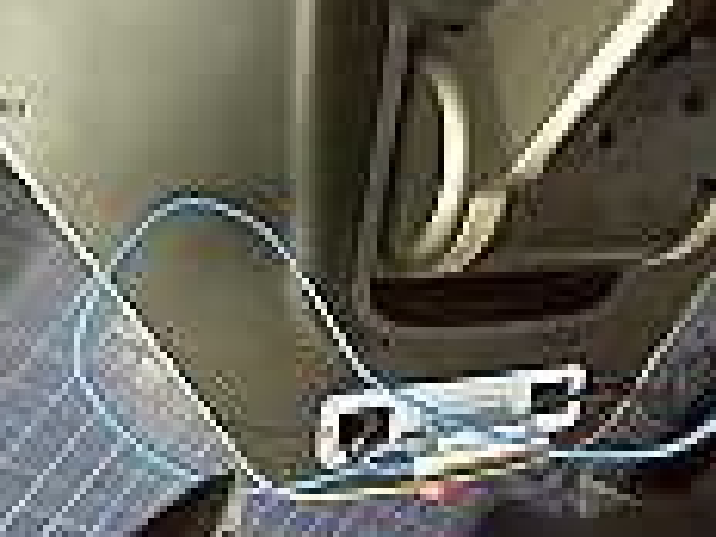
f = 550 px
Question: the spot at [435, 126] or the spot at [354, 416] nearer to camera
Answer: spot at [435, 126]

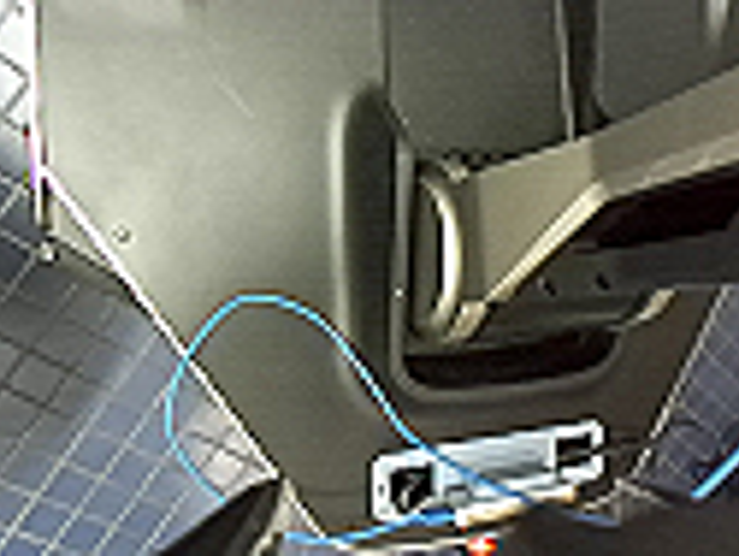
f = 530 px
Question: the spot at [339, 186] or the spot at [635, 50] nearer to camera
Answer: spot at [339, 186]

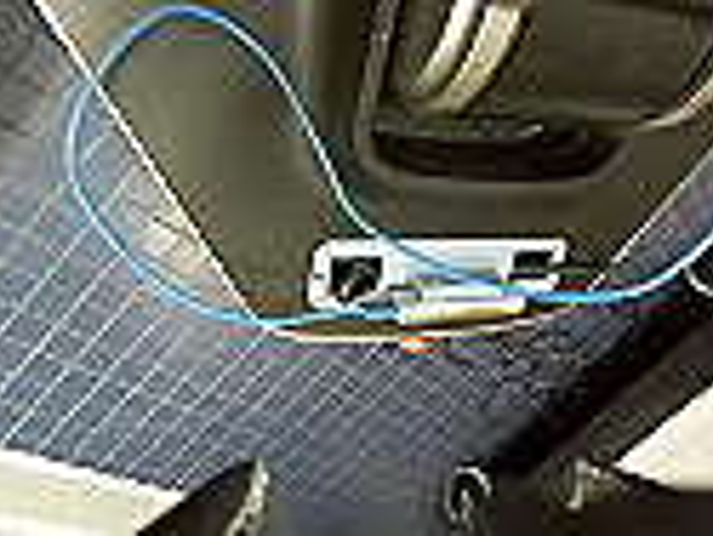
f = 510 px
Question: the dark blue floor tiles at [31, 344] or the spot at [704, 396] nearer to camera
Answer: dark blue floor tiles at [31, 344]

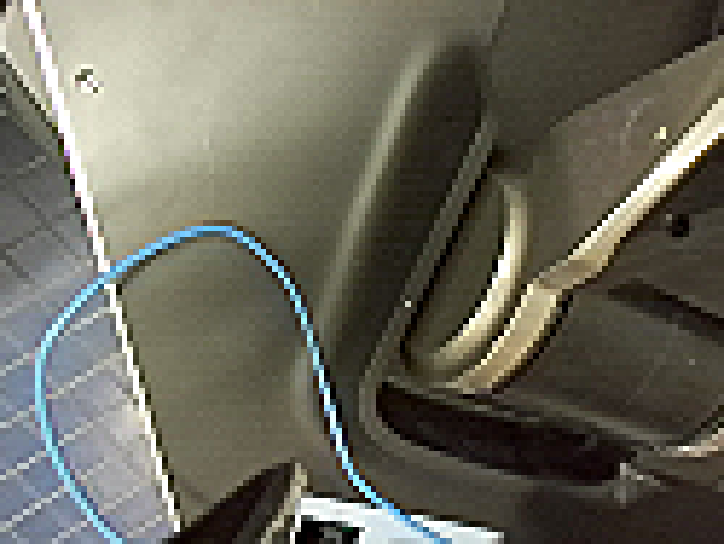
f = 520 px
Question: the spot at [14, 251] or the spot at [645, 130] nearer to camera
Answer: spot at [645, 130]

